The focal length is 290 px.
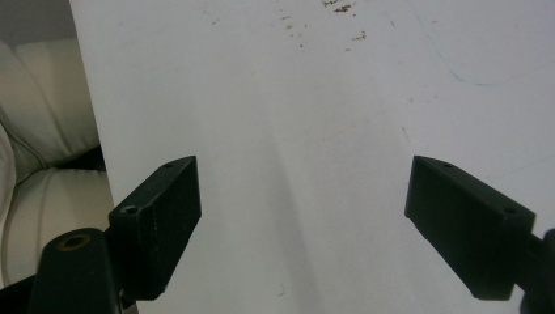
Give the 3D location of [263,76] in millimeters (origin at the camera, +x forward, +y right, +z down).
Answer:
(244, -11, -69)

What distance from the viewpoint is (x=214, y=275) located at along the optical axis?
0.204m

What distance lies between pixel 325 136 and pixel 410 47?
116 mm

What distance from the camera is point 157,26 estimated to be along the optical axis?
25.5 centimetres

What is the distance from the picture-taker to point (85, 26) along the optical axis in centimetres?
25.4

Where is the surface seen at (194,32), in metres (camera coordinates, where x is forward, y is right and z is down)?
(0.254, -0.074, -0.112)

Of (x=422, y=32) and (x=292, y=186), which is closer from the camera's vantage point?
(x=292, y=186)

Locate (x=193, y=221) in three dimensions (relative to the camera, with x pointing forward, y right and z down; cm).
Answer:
(9.5, -2.8, 2.2)

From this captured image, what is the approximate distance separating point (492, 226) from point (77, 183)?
429 millimetres

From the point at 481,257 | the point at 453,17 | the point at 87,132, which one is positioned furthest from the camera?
the point at 87,132

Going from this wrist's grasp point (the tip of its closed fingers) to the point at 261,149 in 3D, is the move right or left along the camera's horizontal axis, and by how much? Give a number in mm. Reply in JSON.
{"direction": "left", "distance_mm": 21}

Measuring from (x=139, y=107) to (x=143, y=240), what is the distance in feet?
0.642

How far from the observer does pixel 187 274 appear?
8.01 inches

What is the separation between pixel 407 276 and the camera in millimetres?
205

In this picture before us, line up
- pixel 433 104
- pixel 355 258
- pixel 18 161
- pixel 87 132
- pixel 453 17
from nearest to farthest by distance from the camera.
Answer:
pixel 355 258 < pixel 433 104 < pixel 453 17 < pixel 18 161 < pixel 87 132

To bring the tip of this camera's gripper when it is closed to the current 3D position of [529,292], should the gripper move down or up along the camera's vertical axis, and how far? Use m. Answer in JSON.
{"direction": "down", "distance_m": 0.025}

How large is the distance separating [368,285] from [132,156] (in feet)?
0.668

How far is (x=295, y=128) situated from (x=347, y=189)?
63 mm

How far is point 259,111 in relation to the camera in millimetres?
235

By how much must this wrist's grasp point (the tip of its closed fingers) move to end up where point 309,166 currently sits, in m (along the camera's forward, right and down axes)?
(0.112, 0.017, 0.001)

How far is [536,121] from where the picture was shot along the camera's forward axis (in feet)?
0.776

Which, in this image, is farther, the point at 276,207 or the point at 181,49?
the point at 181,49

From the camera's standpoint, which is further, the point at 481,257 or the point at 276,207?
the point at 276,207

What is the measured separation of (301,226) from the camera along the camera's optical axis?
0.213 m

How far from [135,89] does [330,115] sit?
0.165 meters

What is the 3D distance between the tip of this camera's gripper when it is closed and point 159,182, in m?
0.053

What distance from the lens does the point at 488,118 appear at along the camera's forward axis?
0.237 meters
